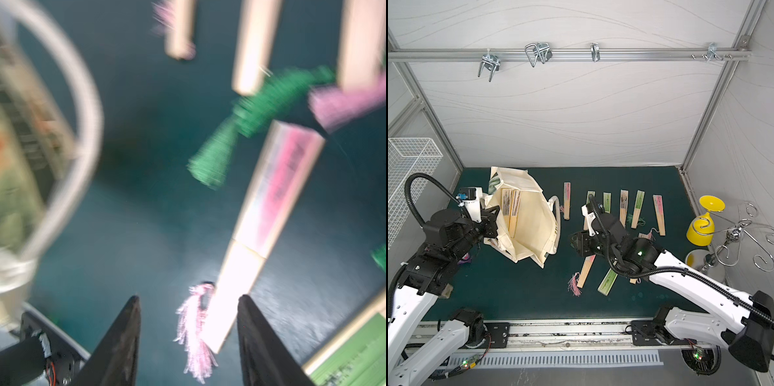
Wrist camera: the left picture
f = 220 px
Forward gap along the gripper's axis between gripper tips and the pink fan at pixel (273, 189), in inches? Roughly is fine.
5 inches
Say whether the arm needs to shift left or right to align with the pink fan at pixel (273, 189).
right
